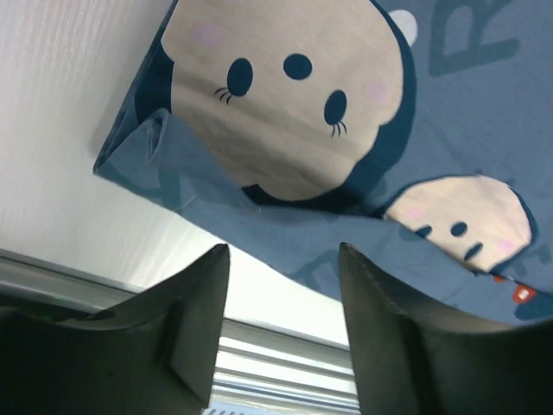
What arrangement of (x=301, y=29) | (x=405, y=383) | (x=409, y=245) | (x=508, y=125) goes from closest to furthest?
(x=405, y=383) < (x=301, y=29) < (x=508, y=125) < (x=409, y=245)

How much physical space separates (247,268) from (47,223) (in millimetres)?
133

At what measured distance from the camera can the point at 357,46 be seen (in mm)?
177

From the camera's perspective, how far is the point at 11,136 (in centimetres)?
17.5

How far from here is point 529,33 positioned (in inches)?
7.39

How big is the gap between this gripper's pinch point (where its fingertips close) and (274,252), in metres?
0.091

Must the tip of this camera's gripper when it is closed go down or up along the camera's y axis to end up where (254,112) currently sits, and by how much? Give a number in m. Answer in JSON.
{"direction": "up", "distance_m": 0.072}

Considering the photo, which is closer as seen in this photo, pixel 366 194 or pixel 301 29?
pixel 301 29

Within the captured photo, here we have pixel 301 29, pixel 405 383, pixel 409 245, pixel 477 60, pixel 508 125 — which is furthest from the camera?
pixel 409 245

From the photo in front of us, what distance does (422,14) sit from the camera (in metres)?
0.173

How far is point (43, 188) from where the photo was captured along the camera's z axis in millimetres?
193

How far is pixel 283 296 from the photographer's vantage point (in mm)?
279

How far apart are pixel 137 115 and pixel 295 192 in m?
0.103

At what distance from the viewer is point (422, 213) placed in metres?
0.248

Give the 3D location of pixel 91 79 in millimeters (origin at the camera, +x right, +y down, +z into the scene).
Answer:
(-95, -64, 166)

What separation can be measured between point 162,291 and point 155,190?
0.392ft

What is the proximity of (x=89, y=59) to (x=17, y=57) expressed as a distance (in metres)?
0.031

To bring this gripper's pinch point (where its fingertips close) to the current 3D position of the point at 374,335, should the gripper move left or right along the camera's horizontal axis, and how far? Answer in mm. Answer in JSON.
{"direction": "right", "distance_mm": 24}

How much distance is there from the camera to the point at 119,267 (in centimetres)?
23.4

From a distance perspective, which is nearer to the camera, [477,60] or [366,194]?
[477,60]

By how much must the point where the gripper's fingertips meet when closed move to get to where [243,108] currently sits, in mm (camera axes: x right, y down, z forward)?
(-22, -74, 37)

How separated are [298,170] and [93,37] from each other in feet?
0.417

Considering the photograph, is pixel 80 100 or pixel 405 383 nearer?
pixel 405 383

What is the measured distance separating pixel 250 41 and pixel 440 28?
0.335 ft

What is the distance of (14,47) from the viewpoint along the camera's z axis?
0.506 feet

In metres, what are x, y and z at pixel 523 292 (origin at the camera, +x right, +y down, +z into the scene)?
(0.237, 0.083, 0.327)

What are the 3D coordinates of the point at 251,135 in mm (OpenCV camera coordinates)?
(-17, -42, 196)
